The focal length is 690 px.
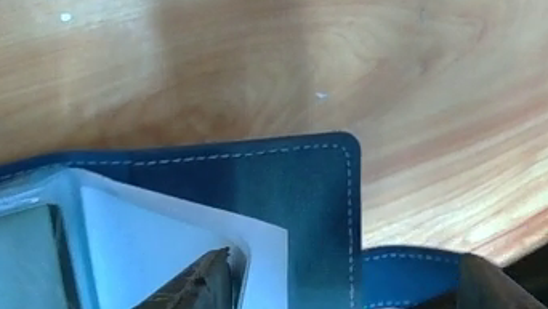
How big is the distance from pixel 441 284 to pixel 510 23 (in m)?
0.110

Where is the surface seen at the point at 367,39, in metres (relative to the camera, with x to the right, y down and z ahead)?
(0.031, -0.037, 0.223)

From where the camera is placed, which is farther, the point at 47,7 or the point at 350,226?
the point at 350,226

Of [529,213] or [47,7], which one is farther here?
[529,213]

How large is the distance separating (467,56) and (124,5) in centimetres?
12.9

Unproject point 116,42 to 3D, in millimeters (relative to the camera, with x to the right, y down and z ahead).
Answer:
(-39, -28, 181)

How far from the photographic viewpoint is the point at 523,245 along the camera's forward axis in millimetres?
311

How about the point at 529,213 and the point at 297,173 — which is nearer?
the point at 297,173

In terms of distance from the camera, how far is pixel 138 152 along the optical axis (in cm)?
18.3

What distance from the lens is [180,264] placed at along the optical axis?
0.528 ft

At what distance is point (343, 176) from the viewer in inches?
7.49

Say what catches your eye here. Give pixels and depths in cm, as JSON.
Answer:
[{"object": "navy cover", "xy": [322, 258], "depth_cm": 19.5}]

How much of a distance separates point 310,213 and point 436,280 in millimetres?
46

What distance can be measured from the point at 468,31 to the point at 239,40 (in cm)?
9.3

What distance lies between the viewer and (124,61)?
7.23 inches

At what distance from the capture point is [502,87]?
26.6cm

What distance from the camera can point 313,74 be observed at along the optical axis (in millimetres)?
216

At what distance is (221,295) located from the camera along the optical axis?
13.4cm
